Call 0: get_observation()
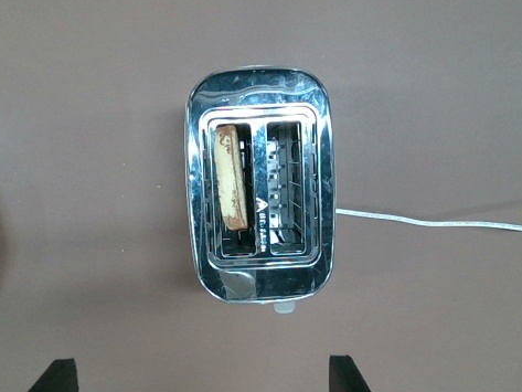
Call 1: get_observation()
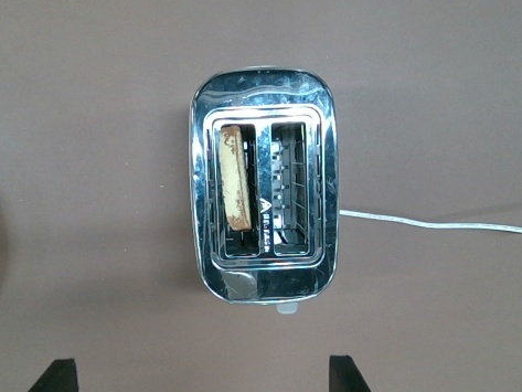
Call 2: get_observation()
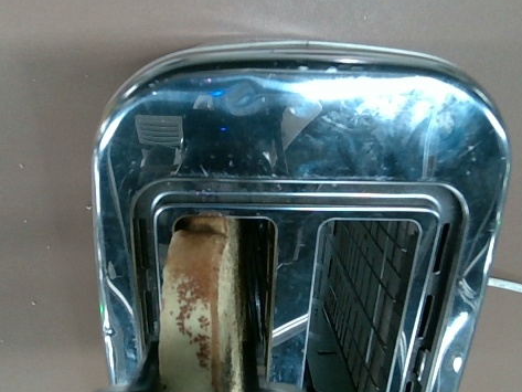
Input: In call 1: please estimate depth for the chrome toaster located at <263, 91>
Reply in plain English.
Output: Somewhere near 43.2 cm.
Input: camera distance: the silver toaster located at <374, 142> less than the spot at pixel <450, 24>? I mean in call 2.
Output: yes
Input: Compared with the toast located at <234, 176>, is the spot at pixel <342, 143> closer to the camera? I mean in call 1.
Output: no
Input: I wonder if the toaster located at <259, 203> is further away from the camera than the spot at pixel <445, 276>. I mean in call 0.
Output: no
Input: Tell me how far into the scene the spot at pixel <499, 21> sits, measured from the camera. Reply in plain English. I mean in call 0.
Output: Estimated at 62.6 cm.
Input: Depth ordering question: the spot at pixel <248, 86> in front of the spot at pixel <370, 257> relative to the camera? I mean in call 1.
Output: yes
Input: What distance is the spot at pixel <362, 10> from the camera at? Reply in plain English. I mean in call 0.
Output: Its depth is about 61.4 cm.
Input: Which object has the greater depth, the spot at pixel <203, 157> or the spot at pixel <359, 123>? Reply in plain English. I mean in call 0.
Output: The spot at pixel <359, 123>, by depth.
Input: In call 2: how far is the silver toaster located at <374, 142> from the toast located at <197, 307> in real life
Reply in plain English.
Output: Straight line: 7.5 cm.
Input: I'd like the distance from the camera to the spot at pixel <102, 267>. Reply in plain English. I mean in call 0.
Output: That's 62.3 cm.
